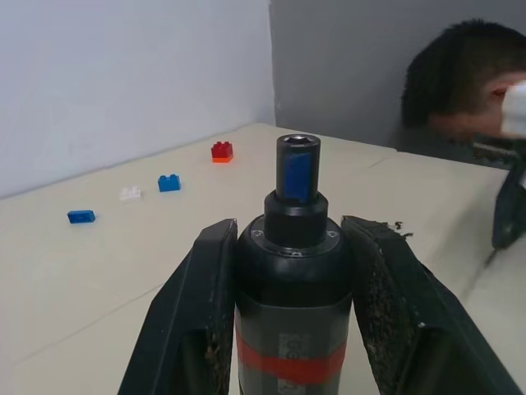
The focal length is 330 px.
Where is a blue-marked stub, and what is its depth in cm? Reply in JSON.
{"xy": [297, 162], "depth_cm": 7.4}
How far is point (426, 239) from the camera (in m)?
0.317
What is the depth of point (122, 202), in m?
0.456
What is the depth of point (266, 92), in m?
0.800
